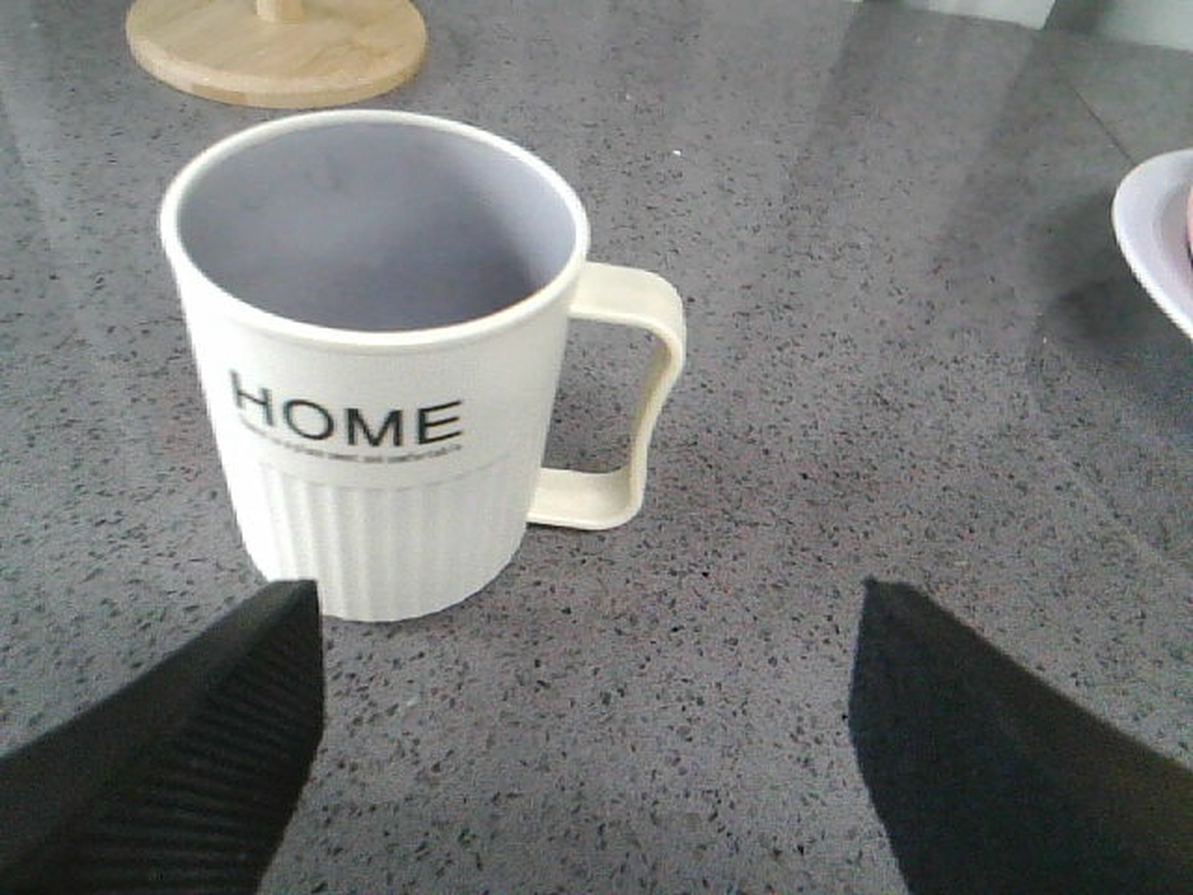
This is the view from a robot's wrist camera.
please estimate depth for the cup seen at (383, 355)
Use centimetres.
approx. 16.2 cm
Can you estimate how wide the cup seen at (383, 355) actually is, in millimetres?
approx. 101 mm
